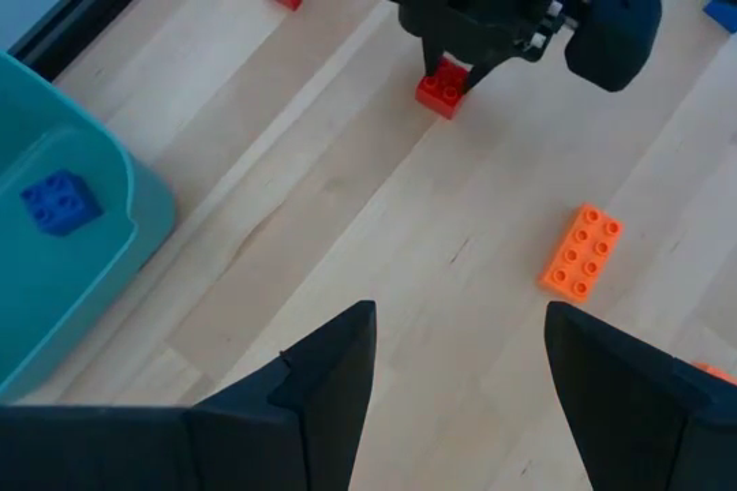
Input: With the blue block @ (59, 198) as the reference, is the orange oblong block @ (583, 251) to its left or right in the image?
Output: right
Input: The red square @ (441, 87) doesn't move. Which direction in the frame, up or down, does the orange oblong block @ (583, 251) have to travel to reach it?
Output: up
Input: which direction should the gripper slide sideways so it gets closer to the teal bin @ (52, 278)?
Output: left
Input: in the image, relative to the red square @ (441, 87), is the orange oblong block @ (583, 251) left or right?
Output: right
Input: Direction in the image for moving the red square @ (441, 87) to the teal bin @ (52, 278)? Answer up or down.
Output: down
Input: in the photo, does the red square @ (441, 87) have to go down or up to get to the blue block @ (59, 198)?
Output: down
